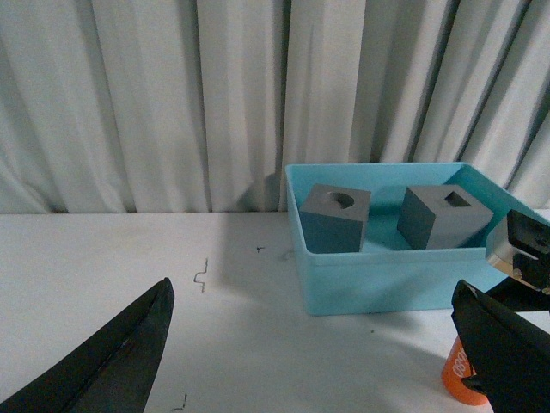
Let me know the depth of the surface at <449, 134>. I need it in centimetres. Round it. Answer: The surface at <449, 134> is at a depth of 56 cm.
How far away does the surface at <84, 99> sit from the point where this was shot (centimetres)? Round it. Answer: The camera is separated from the surface at <84, 99> by 50 cm.
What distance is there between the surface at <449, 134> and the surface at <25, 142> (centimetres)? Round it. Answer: The estimated distance from the surface at <25, 142> to the surface at <449, 134> is 68 cm.
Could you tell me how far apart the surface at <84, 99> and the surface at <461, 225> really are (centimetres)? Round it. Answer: Measured in 3D, the distance from the surface at <84, 99> to the surface at <461, 225> is 57 cm.
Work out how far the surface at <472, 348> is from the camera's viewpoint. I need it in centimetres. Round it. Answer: The estimated depth of the surface at <472, 348> from the camera is 9 cm.
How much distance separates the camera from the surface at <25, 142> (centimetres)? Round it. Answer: In camera coordinates, the surface at <25, 142> has a depth of 54 cm.
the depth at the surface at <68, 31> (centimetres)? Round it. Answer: From where the picture was taken, the surface at <68, 31> is about 44 cm away.
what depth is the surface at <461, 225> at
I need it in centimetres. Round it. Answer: In camera coordinates, the surface at <461, 225> has a depth of 48 cm.
